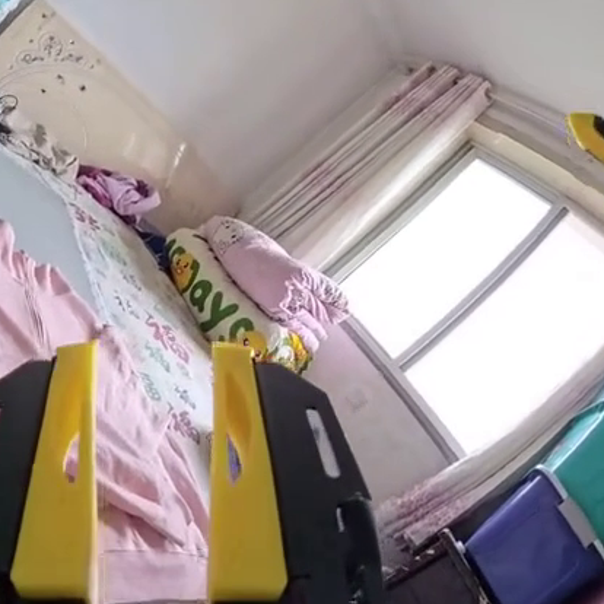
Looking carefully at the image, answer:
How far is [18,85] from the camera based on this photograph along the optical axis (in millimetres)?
1610

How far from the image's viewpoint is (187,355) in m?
1.442

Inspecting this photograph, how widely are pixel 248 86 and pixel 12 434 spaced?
2.901 meters

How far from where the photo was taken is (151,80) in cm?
215.5

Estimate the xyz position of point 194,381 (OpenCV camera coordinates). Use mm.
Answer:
(-344, 260, 1296)

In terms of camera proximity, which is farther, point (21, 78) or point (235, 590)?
point (21, 78)

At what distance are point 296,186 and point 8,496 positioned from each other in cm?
290.4

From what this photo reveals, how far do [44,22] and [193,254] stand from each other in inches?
59.19

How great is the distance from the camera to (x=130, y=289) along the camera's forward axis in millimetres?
1430

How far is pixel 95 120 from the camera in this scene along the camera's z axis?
201.4cm

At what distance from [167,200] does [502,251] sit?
7.240ft

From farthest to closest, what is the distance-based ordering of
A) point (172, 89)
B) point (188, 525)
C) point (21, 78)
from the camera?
point (172, 89)
point (21, 78)
point (188, 525)

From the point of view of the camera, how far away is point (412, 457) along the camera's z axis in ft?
6.487

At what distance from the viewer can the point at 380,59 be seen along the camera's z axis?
303.1 centimetres

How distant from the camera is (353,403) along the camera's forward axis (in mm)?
2186

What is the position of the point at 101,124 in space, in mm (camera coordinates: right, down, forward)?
(-1082, -1064, 2056)

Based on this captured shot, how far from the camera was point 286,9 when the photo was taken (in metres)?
2.358

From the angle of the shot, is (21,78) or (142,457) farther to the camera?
(21,78)

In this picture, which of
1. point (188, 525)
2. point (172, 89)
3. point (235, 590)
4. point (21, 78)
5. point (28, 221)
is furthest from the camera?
point (172, 89)

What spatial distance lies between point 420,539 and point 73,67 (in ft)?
9.251

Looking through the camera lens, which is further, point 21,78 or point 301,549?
point 21,78

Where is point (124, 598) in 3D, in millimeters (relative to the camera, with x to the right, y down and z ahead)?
(-204, 395, 414)

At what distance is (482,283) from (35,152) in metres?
2.538
